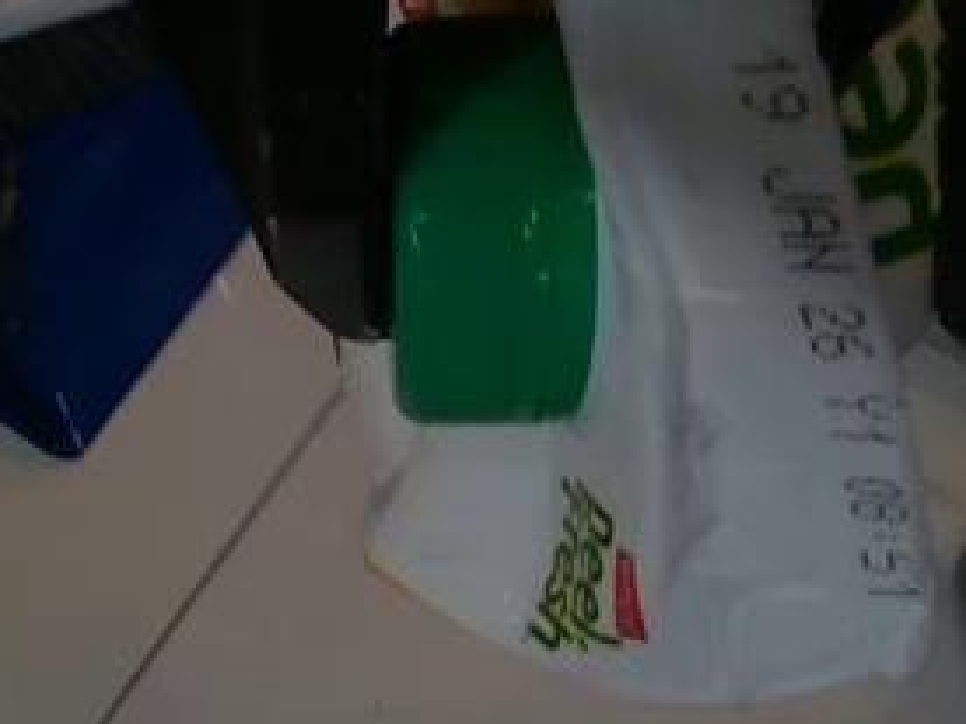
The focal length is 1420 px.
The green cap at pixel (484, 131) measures 1 cm across.
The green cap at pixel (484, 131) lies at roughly 8 cm from the camera.
